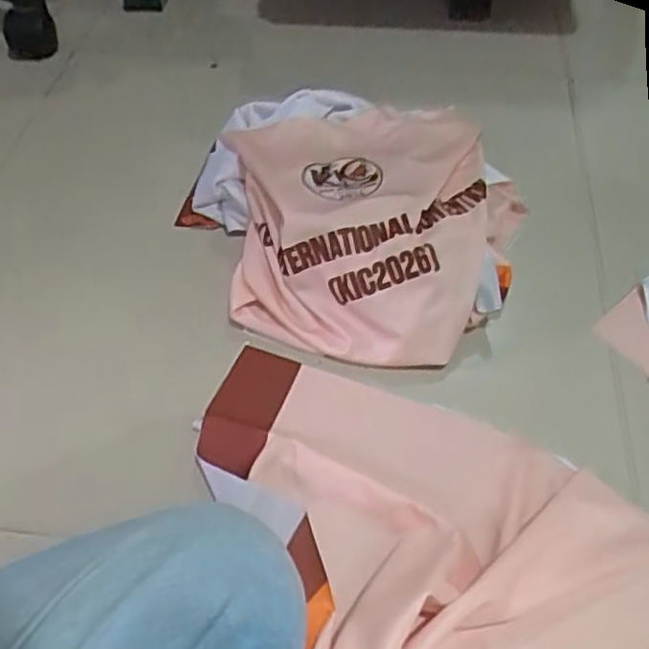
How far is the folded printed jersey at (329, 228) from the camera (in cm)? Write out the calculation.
Endpoints: (174, 221), (521, 221)
Actual size ≈ 31.6 cm
Size in the image = 521 - 174 = 347 px
Focal length ≈ 690 px
Distance from the camera = focal length * actual size / size in the image = 690 * 31.6 / 347 = 62.8 cm
